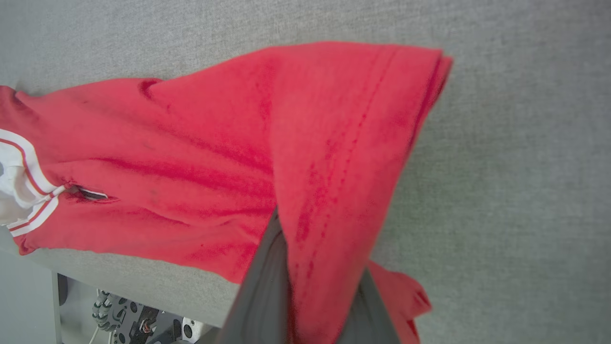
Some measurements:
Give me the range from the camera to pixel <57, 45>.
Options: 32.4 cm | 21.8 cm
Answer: 21.8 cm
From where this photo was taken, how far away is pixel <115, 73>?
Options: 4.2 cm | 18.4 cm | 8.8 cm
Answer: 18.4 cm
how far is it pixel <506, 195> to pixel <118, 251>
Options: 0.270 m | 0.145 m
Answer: 0.270 m
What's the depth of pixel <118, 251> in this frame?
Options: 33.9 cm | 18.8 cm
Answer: 18.8 cm
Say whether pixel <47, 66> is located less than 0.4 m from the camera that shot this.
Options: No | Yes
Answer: Yes
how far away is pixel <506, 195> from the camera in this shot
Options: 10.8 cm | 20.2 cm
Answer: 10.8 cm
